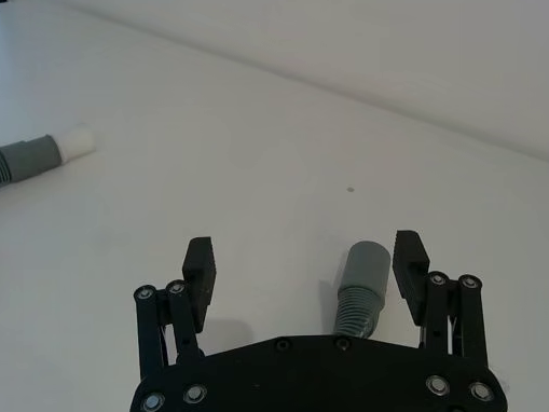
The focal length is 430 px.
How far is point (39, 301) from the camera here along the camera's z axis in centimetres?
25.6

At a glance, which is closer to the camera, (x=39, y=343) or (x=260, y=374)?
(x=260, y=374)

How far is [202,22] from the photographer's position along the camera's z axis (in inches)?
20.91

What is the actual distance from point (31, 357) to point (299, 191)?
0.208m

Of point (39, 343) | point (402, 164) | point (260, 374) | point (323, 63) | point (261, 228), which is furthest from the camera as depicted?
point (323, 63)

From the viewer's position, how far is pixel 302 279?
28.1 cm

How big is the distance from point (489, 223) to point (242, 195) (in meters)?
0.198

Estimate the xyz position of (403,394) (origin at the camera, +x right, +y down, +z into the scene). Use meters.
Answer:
(0.031, 0.045, 0.102)

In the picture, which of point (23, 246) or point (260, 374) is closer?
point (260, 374)

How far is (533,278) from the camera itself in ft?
0.972

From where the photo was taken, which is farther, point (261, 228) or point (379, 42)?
point (379, 42)

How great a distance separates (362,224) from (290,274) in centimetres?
7.4

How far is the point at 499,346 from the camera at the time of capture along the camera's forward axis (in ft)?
0.843

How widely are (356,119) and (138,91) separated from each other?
8.82 inches

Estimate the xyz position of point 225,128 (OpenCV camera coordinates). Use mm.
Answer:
(-45, -72, 396)

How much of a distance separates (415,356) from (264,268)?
179 millimetres

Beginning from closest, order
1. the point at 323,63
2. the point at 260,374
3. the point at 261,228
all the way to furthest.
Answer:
the point at 260,374 < the point at 261,228 < the point at 323,63

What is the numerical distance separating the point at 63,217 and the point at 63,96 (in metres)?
0.172

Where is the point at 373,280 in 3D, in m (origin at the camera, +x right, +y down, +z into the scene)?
(0.058, 0.044, 0.249)

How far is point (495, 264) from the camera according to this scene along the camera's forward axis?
0.303 meters

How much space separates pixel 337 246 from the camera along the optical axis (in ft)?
0.998

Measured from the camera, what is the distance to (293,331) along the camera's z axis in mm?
255

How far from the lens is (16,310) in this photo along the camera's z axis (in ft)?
0.824
